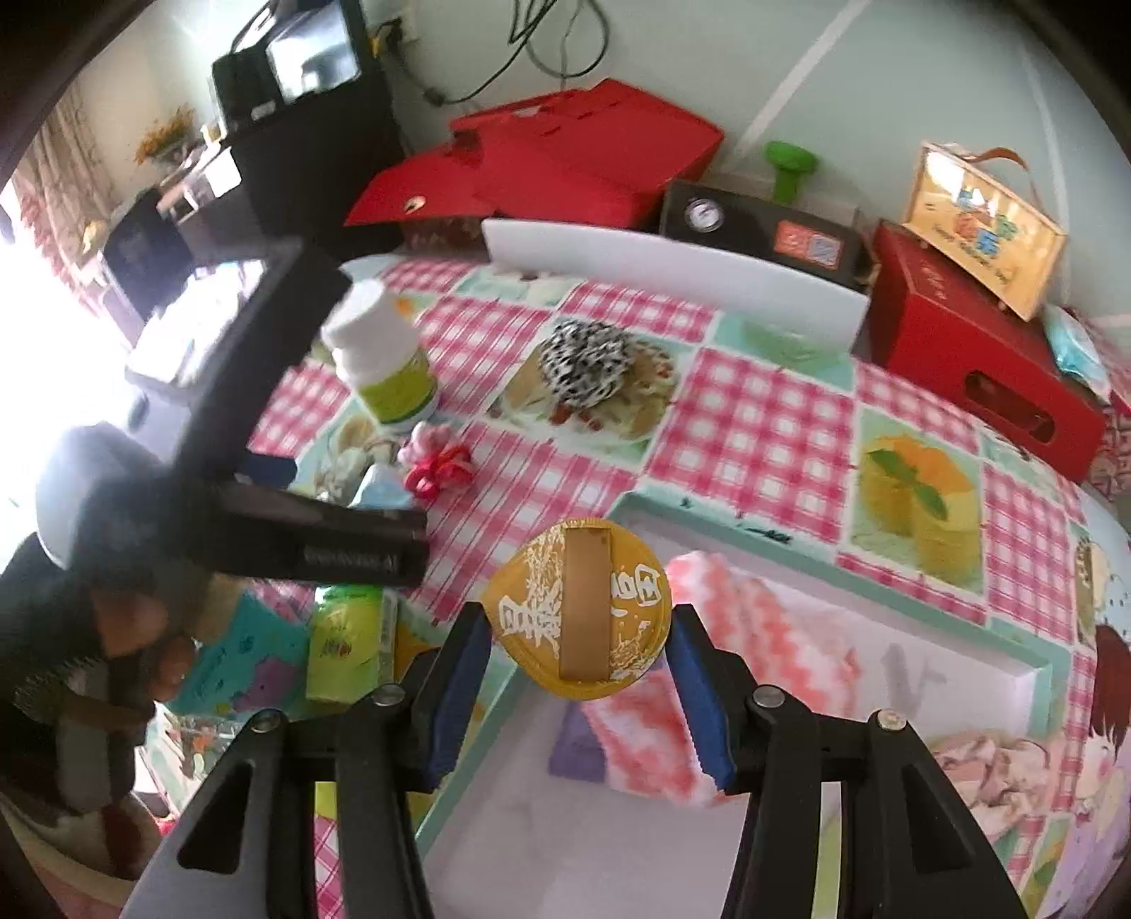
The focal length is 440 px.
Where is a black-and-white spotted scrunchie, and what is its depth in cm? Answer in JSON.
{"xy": [583, 362], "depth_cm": 24.7}
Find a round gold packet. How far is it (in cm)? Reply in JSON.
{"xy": [579, 607], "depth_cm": 11.2}
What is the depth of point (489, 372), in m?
0.309
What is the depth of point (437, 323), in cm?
34.9
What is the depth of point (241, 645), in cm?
14.3
